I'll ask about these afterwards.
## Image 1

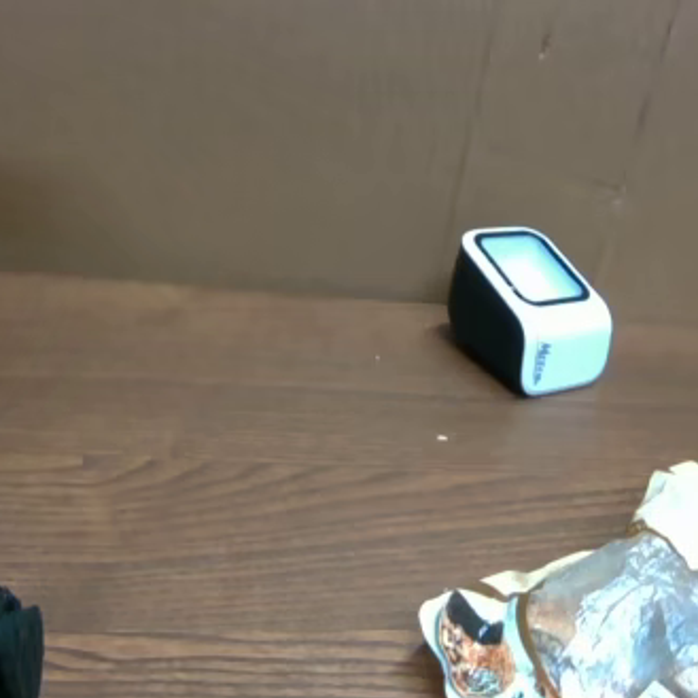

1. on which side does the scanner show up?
right
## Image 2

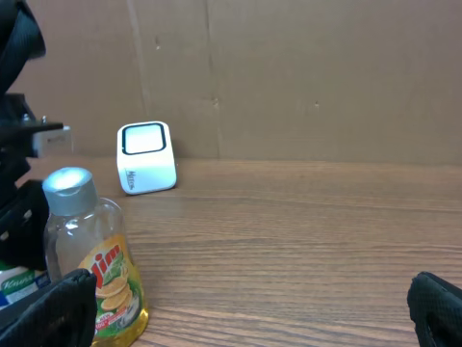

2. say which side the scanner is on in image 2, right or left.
left
